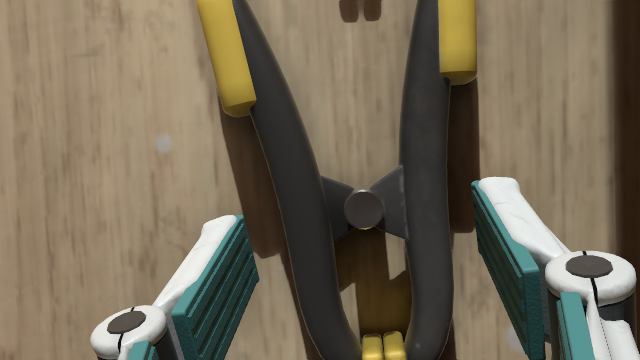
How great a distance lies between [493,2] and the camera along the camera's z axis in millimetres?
203

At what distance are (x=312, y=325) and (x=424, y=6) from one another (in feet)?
0.363

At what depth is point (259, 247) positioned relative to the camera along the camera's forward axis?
217 millimetres

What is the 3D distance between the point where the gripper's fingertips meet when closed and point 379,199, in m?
0.024

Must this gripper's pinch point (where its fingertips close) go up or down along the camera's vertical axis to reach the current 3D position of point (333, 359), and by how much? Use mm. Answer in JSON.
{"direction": "down", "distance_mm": 37}

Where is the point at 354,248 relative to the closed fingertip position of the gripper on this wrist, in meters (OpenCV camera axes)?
(0.001, 0.003, 0.043)

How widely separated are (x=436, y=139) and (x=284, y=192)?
0.052 m

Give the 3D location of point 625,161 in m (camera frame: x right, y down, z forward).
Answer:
(0.108, -0.007, 0.204)

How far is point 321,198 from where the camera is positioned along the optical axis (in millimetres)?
194

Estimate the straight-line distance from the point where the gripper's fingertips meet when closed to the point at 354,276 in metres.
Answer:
0.046

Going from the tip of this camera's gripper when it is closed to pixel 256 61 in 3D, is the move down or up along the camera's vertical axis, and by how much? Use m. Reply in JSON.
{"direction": "up", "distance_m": 0.061}

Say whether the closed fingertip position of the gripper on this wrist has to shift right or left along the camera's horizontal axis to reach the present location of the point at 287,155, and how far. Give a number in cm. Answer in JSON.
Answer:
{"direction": "left", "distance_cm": 2.2}

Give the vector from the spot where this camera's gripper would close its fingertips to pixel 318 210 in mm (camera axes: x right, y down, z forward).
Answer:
(-12, -12, 21)

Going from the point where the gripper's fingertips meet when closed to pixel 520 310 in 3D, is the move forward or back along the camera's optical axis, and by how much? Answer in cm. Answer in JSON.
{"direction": "back", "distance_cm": 3.9}

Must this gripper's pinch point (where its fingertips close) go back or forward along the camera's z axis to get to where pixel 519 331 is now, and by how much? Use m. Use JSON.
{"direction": "back", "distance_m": 0.036}

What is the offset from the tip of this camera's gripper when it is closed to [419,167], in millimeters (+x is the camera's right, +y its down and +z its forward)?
(21, -27, 17)

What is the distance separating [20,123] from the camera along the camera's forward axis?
22.0 centimetres

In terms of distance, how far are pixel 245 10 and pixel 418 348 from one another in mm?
125

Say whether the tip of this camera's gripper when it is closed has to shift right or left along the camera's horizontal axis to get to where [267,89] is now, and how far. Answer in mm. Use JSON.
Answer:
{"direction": "left", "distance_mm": 29}

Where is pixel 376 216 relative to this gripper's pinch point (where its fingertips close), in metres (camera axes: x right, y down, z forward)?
(0.007, -0.011, 0.017)
